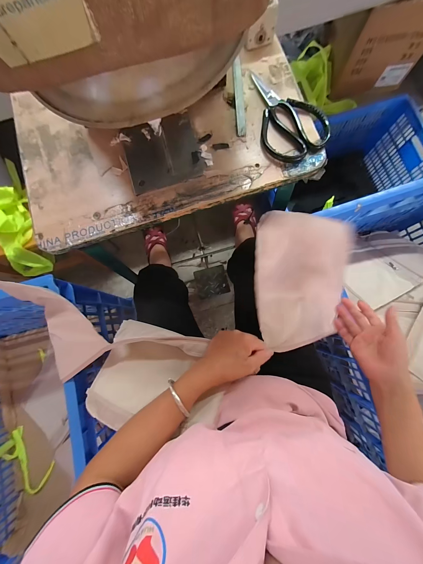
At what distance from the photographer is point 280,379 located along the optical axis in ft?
1.37

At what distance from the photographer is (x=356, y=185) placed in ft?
3.50

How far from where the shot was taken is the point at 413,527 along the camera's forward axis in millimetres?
166

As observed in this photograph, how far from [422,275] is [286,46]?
1.07 meters

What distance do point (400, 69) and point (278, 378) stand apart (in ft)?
4.01

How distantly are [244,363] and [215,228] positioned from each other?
852 millimetres

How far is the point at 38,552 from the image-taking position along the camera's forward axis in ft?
0.78

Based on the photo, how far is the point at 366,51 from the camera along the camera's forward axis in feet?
2.59

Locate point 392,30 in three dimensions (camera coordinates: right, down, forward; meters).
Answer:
(0.590, -0.817, 0.737)

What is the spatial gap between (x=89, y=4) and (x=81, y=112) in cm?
7.4

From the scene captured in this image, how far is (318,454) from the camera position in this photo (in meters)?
0.23

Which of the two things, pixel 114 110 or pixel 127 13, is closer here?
pixel 127 13

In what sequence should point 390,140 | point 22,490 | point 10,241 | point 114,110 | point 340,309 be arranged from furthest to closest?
point 390,140 > point 22,490 > point 10,241 > point 340,309 > point 114,110

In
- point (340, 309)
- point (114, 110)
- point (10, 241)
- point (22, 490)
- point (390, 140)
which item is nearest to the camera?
point (114, 110)

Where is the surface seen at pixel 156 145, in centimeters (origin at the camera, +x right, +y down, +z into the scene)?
(-9.1, -22.6, 37.6)

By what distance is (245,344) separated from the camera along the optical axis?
0.37 meters

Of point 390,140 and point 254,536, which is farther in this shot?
point 390,140

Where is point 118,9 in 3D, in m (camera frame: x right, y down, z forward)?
(-0.059, -0.172, 0.143)

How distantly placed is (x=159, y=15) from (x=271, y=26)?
0.35 meters

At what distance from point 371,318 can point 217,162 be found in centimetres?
42.4

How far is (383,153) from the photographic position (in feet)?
3.25

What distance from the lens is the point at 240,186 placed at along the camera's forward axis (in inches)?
14.23

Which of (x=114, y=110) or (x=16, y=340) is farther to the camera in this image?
(x=16, y=340)
